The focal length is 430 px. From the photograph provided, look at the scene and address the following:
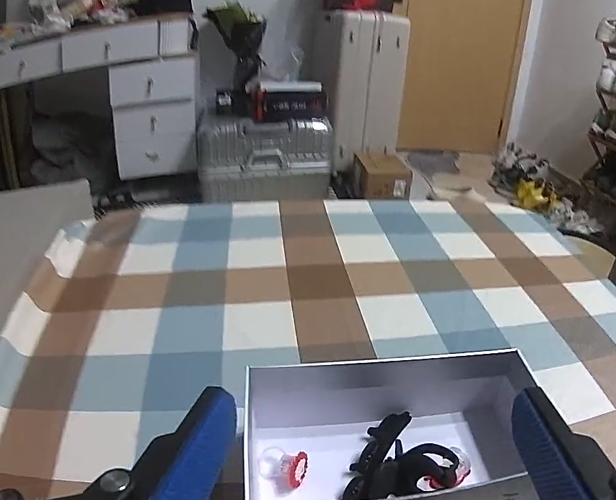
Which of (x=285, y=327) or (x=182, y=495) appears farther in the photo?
(x=285, y=327)

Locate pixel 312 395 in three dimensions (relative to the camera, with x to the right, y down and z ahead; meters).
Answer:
(0.001, 0.092, 0.260)

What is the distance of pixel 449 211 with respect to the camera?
0.597 meters

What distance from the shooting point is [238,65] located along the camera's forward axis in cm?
177.7

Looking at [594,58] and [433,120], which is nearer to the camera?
[594,58]

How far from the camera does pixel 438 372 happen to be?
0.260m

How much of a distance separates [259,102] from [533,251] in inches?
43.36

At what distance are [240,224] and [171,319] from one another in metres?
0.194

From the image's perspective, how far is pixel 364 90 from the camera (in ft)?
5.187

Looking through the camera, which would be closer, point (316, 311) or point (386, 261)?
point (316, 311)

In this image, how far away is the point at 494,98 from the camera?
2.223m

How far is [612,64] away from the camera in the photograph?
1.239 meters

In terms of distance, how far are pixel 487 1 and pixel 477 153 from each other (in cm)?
93.4

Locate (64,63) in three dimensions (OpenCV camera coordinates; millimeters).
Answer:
(-940, -707, 1307)

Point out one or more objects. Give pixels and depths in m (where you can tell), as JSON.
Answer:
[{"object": "grey open box", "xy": [504, 361], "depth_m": 0.261}, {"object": "red ring", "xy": [286, 465]}]

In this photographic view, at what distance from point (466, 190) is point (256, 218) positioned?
1395mm

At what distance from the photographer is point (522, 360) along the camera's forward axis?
24.9 centimetres

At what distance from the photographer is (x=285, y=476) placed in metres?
0.243
